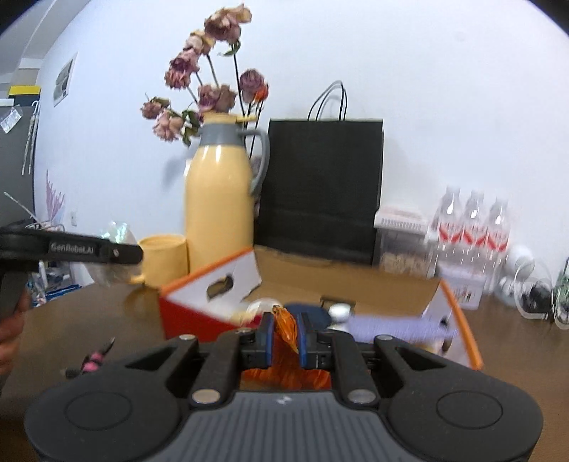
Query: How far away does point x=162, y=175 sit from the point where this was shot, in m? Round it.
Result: roughly 0.82 meters
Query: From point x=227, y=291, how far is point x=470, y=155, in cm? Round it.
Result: roughly 58 centimeters
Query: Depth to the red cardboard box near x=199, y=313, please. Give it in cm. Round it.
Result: roughly 24 centimeters
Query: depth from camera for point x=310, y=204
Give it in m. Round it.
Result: roughly 0.53 meters
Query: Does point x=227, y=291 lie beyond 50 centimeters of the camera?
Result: no
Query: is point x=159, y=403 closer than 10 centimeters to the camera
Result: yes
